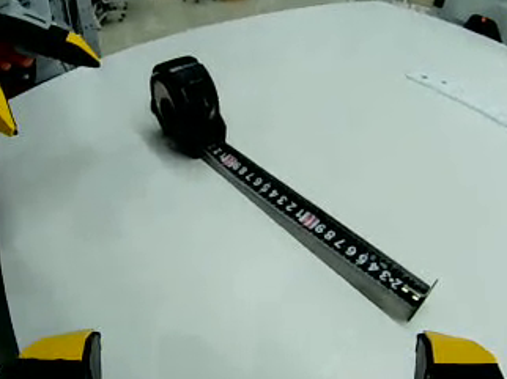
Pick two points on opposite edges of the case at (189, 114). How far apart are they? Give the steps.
Real size ≈ 9.1 cm
Edge pixels: (168, 61), (203, 149)
Size in pixels = √((203 - 168)² + (149 - 61)²) = 95 px
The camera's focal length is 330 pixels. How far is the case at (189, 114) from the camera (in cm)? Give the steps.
Depth = focal length · real size / size in pixels = 330 · 9.1 / 95 = 31.6 cm
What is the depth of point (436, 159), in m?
0.317
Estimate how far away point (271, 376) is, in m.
0.164
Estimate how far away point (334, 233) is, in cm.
23.2
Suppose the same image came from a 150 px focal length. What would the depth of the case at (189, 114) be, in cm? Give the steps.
Depth = focal length · real size / size in pixels = 150 · 9.1 / 95 = 14.4 cm
